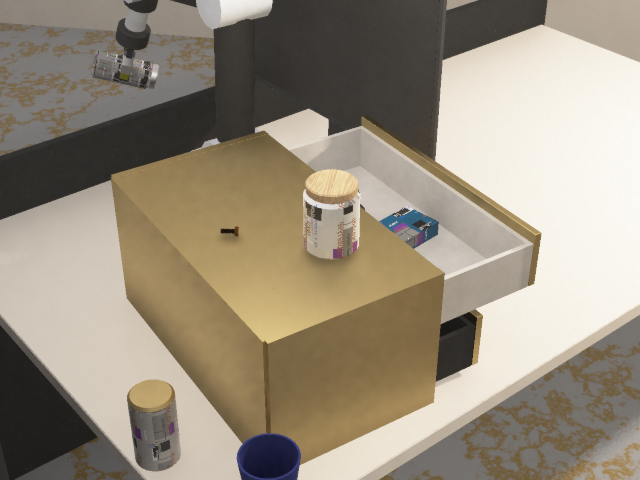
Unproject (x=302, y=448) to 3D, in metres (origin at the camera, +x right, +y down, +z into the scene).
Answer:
(-0.025, 0.295, 1.442)

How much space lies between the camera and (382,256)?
1.46 m

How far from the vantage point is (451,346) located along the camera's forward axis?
156.1cm

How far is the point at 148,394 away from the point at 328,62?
0.88 m

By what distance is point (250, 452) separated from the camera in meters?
1.36

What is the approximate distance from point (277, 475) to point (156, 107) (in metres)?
0.99

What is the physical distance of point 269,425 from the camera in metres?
1.38

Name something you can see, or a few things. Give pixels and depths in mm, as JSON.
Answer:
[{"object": "can", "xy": [154, 425], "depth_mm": 1393}, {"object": "jar", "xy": [112, 69], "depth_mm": 2309}]

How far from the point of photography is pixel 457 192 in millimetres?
1676

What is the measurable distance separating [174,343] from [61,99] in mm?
2542

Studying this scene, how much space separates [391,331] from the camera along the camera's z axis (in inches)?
56.13

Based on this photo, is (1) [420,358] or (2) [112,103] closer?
(1) [420,358]

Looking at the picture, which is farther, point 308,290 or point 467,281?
point 467,281

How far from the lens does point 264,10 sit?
1790 millimetres

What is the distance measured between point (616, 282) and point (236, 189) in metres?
0.71

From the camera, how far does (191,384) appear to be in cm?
159.9

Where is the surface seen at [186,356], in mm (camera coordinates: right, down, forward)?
(-209, 183, 1594)

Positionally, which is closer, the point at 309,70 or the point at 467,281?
the point at 467,281
